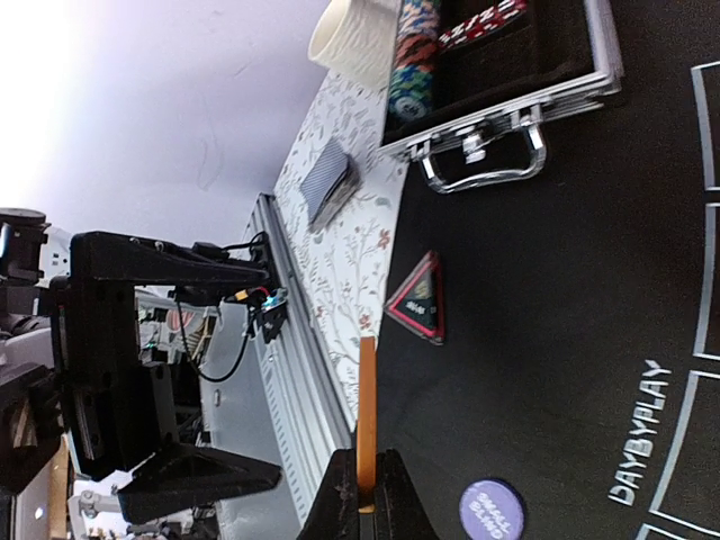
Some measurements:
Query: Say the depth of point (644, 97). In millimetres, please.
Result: 157
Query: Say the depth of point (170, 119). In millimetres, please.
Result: 581
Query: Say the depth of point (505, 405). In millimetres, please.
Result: 208
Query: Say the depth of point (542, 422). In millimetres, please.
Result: 184
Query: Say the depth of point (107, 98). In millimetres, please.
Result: 513
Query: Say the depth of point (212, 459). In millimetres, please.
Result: 172
